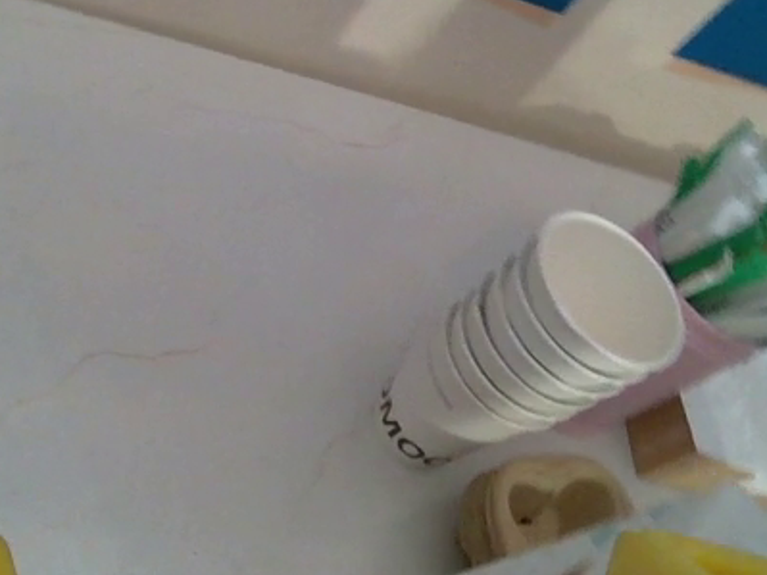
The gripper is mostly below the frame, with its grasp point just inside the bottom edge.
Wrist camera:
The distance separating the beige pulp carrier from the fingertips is 422 mm.
